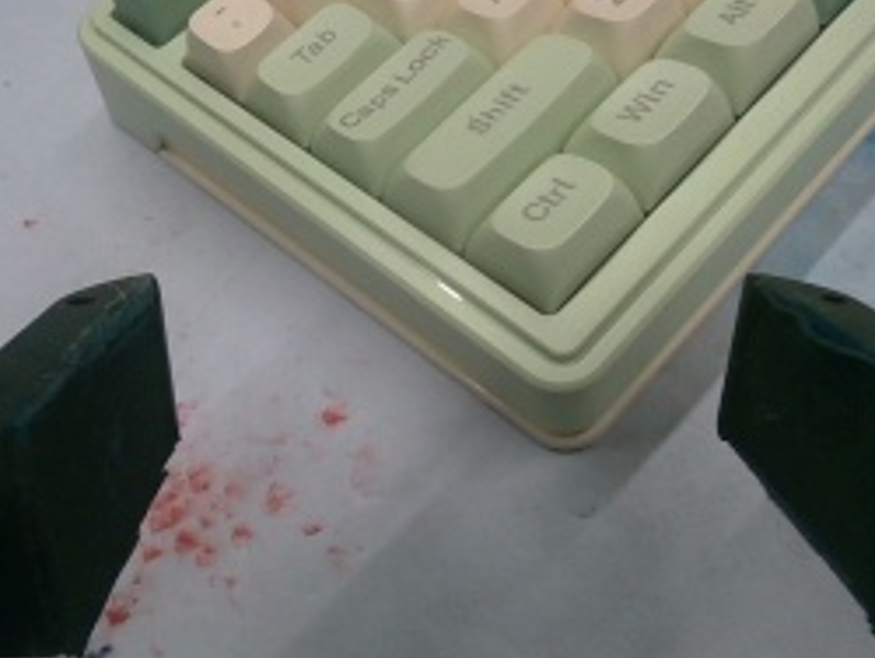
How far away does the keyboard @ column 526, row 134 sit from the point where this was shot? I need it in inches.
4.7in.

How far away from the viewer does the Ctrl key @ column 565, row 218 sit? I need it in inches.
4.4in.

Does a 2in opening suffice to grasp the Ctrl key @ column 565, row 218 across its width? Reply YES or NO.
YES.

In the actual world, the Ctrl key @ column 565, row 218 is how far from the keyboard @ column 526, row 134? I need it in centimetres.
1.8cm.

